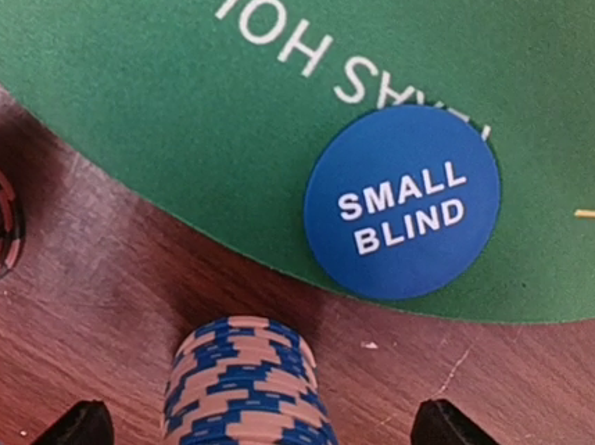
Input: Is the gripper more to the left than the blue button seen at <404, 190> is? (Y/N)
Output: Y.
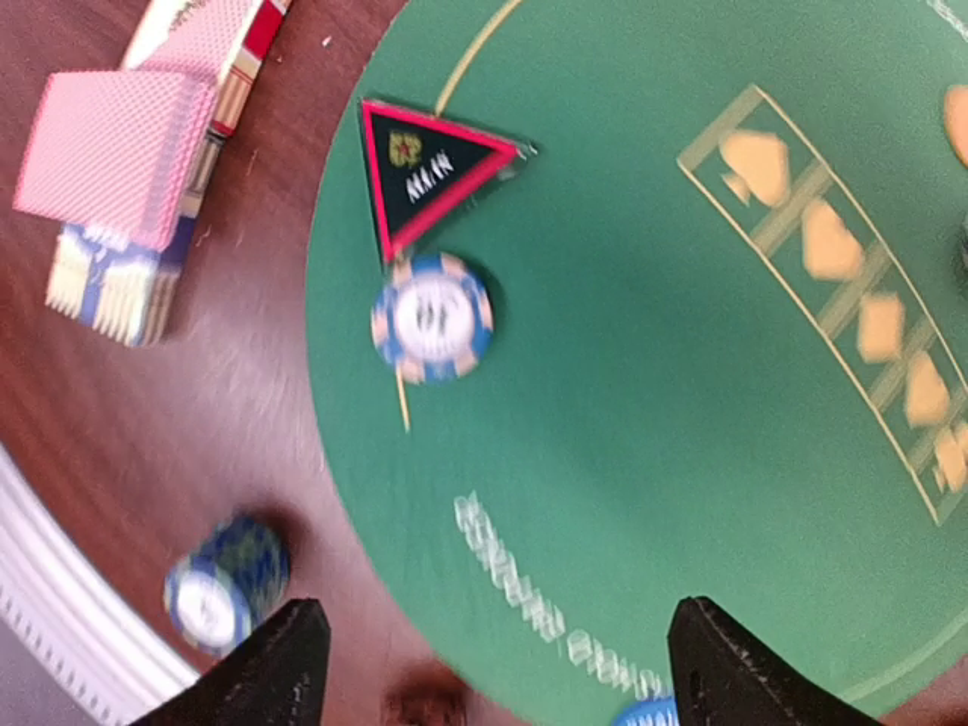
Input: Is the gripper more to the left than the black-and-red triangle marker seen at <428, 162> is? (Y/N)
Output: N.
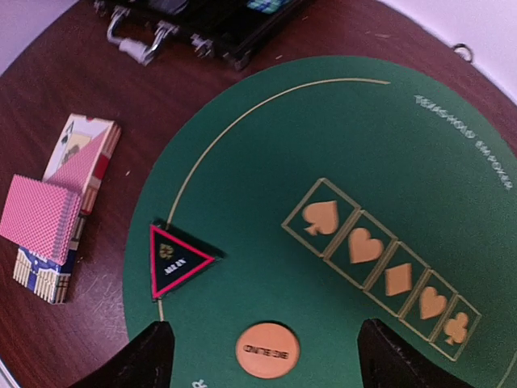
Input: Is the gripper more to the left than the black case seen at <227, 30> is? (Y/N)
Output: N.
